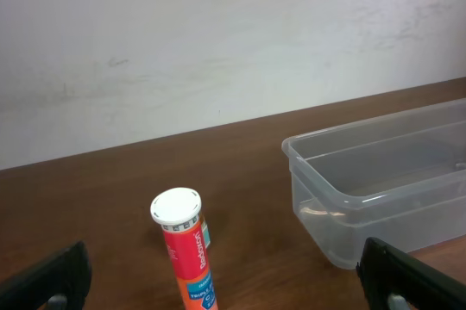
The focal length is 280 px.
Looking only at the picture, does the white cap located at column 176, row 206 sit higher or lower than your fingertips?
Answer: higher
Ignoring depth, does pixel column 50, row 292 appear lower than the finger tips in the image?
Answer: yes
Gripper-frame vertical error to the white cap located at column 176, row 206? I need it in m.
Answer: 0.038 m down
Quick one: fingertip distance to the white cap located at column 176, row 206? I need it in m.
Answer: 0.093 m
